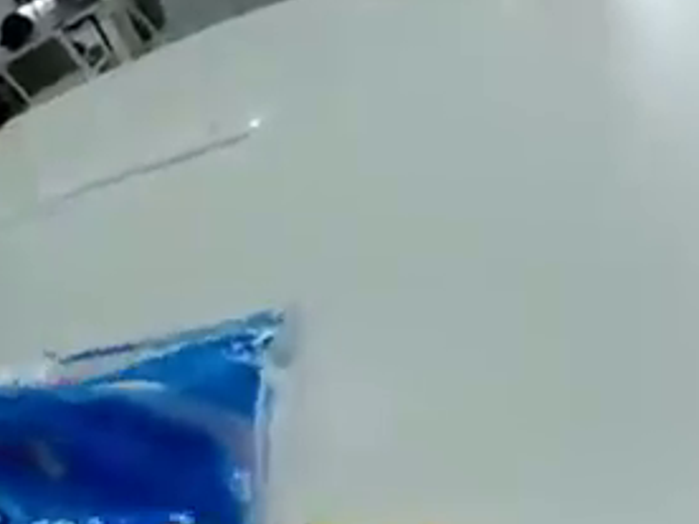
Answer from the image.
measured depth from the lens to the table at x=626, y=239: 17.9 cm
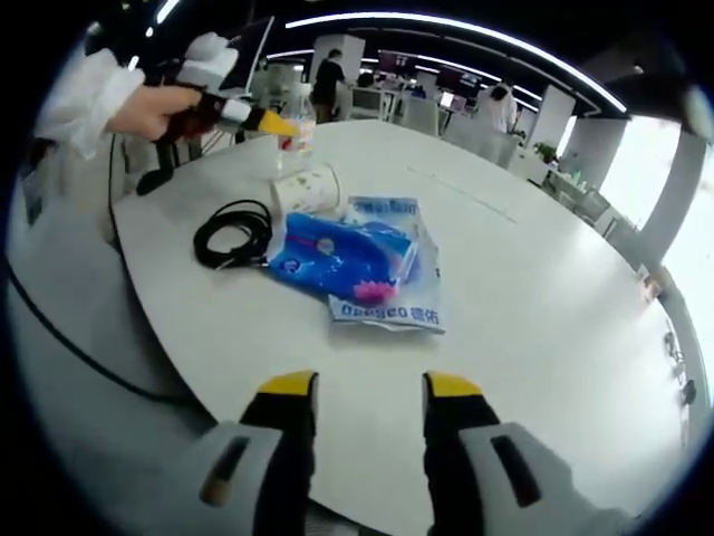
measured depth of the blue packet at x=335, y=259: 23.8 cm
